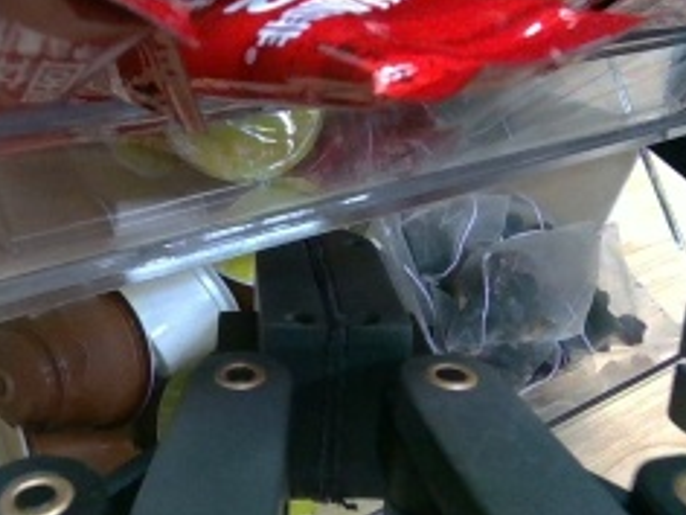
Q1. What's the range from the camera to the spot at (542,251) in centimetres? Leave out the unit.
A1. 27.3

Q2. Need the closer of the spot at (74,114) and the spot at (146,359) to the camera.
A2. spot at (74,114)

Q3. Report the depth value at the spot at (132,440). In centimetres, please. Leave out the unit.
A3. 16.8

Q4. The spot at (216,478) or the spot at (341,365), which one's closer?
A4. spot at (216,478)

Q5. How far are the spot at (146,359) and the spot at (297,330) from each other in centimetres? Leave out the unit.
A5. 11.2

